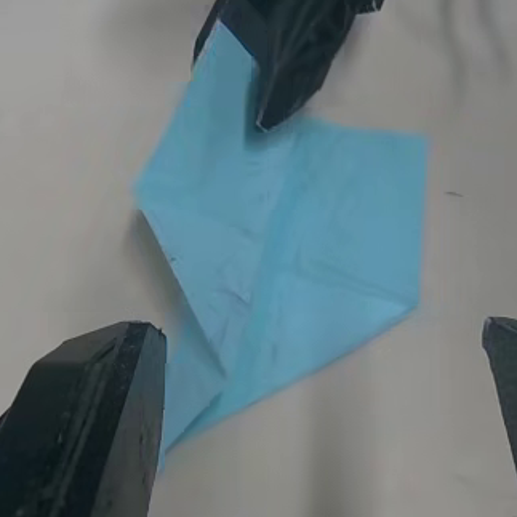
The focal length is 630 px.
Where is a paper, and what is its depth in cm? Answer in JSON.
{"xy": [287, 229], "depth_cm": 21.2}
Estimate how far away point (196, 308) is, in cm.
18.8
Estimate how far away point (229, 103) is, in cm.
21.1
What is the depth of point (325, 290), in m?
0.201
